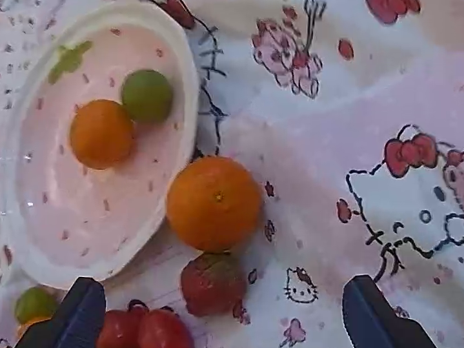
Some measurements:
Prompt: Taking the pink strawberry-print plate at (69, 219) as the fixed target, in which direction, right or left, must the green fruit at (148, 94) travel within the frame? Answer in JSON.
Response: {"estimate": "left"}

Prompt: Which direction in the image, down or up, should the green fruit at (148, 94) be moved toward the orange fruit at (212, 199)? Answer in JSON.
Response: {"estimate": "down"}

Prompt: In this wrist-camera image, is the pink strawberry-print plate at (69, 219) closer to the camera than the orange fruit at (212, 199) or farther from it? Answer in JSON.
Response: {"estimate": "farther"}

Prompt: Which way does the green fruit at (148, 94) have to go in the picture to reach the pink strawberry-print plate at (69, 219)? Up or down? Answer in JSON.
Response: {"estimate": "down"}

Prompt: If the orange fruit at (212, 199) stays put, which way does the pink strawberry-print plate at (69, 219) go to reach it, right or left? Answer in JSON.
Response: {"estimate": "right"}

Prompt: Is the orange fruit at (212, 199) narrow enough for the fingers, given they open to 3 cm? Answer in JSON.
Response: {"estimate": false}

